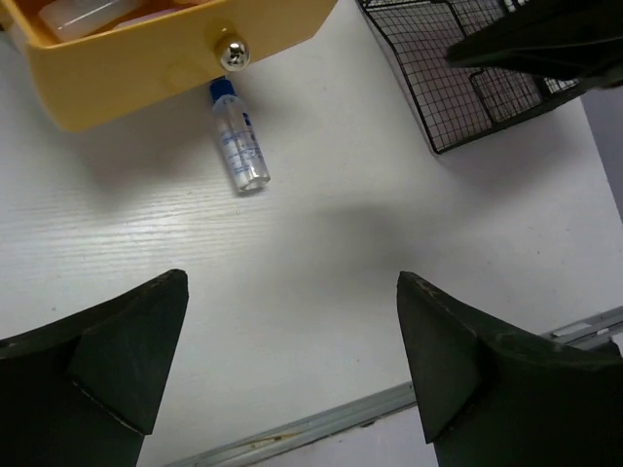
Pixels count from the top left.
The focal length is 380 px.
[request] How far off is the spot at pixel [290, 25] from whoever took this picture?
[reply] 28.2cm
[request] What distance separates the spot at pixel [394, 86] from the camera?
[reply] 49.0cm
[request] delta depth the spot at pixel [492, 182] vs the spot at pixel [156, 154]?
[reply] 17.4cm
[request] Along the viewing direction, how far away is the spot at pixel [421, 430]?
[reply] 39.4cm
